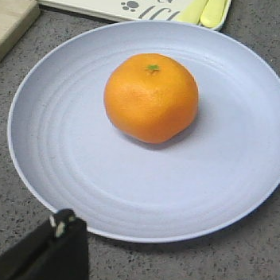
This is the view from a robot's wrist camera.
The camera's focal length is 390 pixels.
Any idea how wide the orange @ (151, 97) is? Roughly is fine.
~7 centimeters
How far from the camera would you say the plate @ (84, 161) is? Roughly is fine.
~31 centimeters
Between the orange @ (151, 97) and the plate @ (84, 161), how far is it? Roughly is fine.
~8 centimeters
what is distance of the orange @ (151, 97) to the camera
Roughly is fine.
~29 centimeters
